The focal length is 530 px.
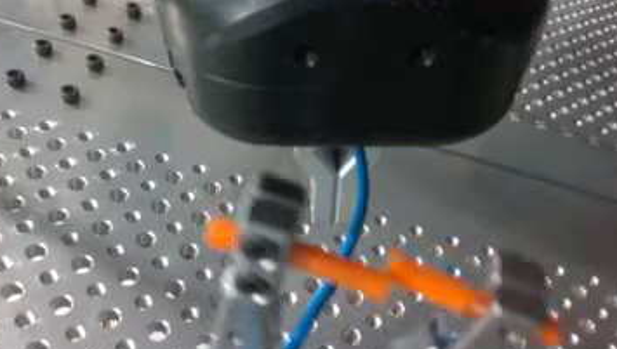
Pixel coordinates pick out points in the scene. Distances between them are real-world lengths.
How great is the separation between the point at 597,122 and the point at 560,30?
123 millimetres

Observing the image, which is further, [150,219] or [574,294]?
[574,294]

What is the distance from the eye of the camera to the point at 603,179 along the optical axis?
35.2 centimetres

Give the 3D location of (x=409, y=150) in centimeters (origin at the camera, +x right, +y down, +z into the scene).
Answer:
(6.2, -1.5, 32.7)

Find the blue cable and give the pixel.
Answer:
(357,216)

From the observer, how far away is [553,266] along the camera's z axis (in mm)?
291

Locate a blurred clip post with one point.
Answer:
[259, 243]

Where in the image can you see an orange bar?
(371,273)

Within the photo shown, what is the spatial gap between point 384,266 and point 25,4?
0.273 m

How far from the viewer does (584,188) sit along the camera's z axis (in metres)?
0.341

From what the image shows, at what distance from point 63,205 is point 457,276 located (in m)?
0.195

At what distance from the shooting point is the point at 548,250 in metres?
0.297

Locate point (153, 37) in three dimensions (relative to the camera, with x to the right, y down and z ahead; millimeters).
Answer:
(-99, -88, 338)

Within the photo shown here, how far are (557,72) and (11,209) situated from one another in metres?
0.397

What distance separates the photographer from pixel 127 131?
281 millimetres

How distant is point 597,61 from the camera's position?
0.458 metres

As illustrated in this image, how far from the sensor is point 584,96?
0.416 meters

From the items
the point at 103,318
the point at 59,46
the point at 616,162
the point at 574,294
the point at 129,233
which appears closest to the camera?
the point at 103,318

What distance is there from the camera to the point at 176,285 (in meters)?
0.230

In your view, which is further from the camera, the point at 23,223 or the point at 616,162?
the point at 616,162
